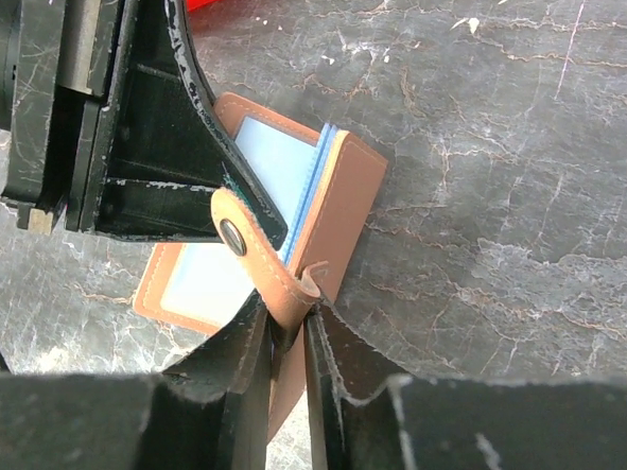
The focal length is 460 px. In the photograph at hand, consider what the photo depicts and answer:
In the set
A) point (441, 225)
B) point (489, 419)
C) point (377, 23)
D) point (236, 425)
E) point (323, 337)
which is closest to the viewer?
point (489, 419)

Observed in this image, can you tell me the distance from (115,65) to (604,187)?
17.8 cm

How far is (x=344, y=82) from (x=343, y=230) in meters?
0.099

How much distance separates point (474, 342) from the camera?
0.603 ft

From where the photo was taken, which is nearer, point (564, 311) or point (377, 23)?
point (564, 311)

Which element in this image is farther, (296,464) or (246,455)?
(296,464)

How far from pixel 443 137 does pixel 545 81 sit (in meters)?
0.046

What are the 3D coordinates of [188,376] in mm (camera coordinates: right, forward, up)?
(-21, 75, -24)

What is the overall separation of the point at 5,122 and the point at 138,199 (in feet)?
0.160

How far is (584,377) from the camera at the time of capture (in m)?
0.165

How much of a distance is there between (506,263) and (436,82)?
0.301ft

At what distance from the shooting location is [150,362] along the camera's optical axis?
25.3cm

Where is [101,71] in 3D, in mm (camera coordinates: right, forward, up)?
(-62, 131, 47)

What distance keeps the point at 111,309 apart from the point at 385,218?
0.585 ft

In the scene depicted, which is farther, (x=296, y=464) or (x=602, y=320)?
(x=296, y=464)

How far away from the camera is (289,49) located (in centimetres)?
26.5

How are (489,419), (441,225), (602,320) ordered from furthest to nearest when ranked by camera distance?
(441,225) → (602,320) → (489,419)

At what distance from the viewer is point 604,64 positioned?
189mm

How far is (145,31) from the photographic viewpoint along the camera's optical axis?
142mm

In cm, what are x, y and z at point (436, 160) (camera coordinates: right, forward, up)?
(5.5, 21.0, 3.3)

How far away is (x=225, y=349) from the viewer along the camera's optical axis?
0.295 ft

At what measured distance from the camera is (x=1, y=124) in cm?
14.2

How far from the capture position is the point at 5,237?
0.349 m
